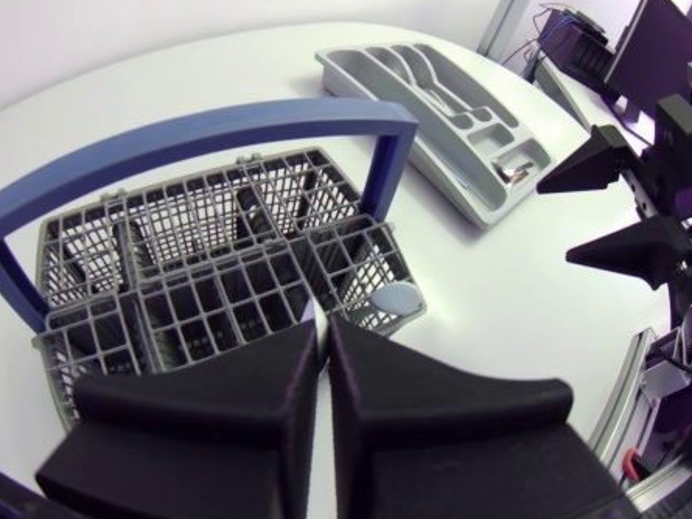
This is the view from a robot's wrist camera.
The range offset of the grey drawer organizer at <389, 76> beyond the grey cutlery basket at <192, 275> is 31 centimeters.
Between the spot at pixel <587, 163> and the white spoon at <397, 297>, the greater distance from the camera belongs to the spot at pixel <587, 163>.
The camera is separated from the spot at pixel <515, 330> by 36 centimeters.
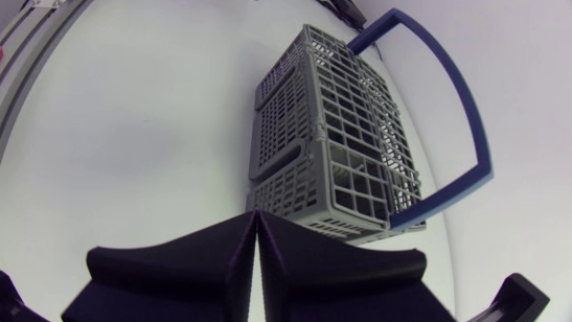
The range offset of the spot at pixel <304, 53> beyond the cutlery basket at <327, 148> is 6 centimeters.
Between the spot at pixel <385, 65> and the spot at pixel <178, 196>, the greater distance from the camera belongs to the spot at pixel <385, 65>.
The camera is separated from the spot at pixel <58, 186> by 13 centimeters.
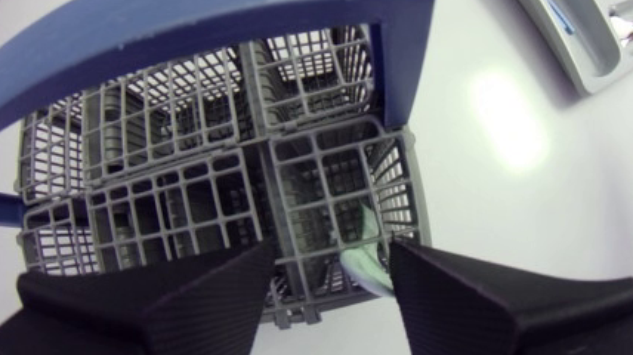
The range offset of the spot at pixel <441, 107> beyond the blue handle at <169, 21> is 21 centimeters.
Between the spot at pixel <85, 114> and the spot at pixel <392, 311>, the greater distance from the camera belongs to the spot at pixel <392, 311>.
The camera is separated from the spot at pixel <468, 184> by 24 centimeters.
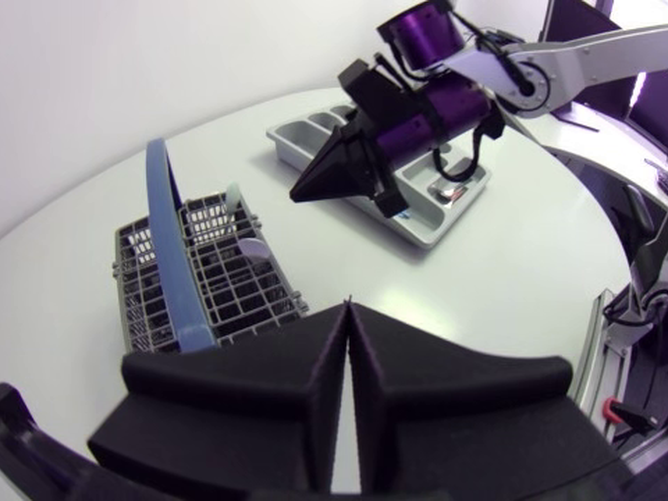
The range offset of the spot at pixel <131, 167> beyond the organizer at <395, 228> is 7 centimeters.
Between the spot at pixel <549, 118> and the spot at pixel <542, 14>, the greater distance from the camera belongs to the spot at pixel <542, 14>.
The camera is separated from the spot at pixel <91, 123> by 45 centimeters.
